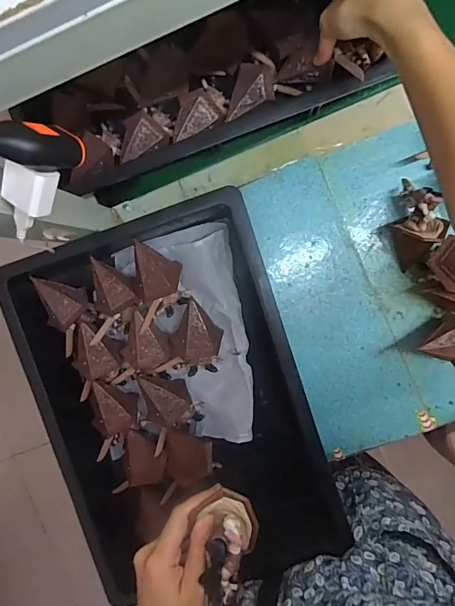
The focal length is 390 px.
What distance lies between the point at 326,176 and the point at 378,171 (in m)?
0.067

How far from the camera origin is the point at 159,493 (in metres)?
0.520

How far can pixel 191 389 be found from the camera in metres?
0.535

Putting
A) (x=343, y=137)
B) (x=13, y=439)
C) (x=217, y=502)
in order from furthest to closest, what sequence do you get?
(x=13, y=439) → (x=343, y=137) → (x=217, y=502)

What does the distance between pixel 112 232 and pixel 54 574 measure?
145.2 cm

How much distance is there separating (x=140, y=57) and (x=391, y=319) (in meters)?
0.472

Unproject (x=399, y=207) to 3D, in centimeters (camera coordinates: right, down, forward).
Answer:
(22.5, -12.5, 52.0)

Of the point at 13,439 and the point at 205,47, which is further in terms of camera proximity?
the point at 13,439

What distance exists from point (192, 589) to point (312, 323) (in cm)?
33.0

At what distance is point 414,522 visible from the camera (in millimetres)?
470

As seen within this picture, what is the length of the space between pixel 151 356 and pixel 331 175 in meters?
0.330

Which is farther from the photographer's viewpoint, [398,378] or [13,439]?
[13,439]

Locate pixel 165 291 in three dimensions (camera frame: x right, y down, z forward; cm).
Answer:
(-7.7, -1.4, 47.9)

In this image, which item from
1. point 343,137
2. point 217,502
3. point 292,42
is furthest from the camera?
point 343,137

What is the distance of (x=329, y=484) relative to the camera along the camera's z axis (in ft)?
1.572

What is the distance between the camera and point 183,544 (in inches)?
13.98

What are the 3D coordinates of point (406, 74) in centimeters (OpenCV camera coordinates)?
(14.1, -18.0, 31.1)

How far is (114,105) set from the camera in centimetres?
49.9

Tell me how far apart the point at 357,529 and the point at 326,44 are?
543 millimetres

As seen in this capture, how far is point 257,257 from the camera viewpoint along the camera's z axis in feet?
1.457

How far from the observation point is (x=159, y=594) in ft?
1.057

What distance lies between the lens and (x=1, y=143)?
8.74 inches

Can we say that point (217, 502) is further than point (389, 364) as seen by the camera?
No
